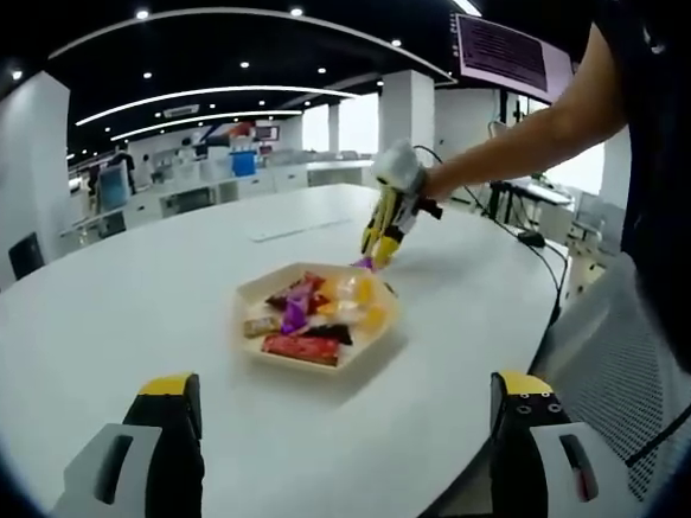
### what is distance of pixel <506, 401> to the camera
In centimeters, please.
Depth: 7.1 centimeters.

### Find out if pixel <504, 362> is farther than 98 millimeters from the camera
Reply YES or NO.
YES

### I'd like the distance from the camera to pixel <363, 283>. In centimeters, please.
Close to 34.9 centimeters.

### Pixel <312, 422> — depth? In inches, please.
Pixel <312, 422> sits about 7.2 inches away.

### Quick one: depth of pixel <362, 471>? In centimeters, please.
Looks like 14.0 centimeters.

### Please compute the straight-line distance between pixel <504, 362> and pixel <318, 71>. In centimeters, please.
Just about 546.0 centimeters.

